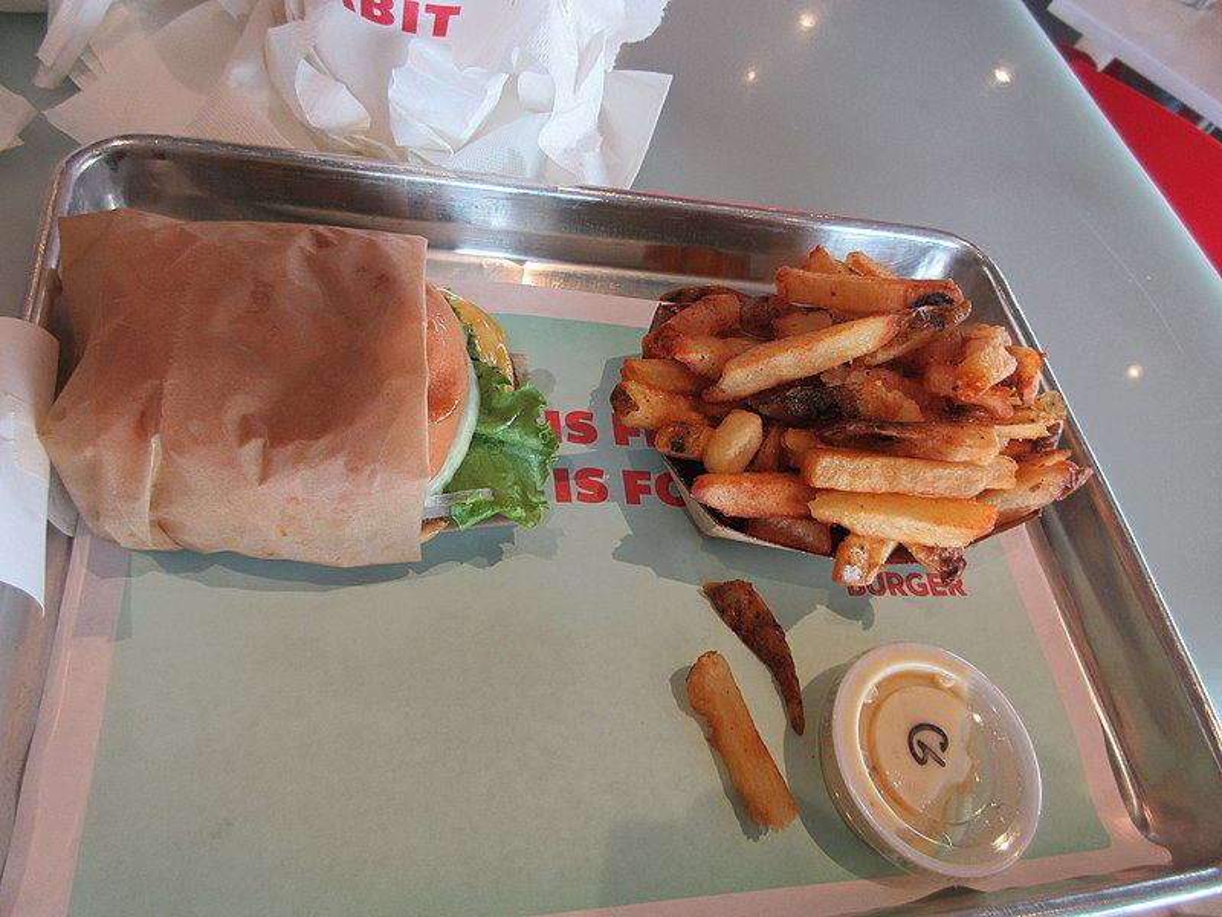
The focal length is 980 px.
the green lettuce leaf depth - 0.324 m
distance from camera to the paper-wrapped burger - 0.269 m
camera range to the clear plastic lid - 0.307 m
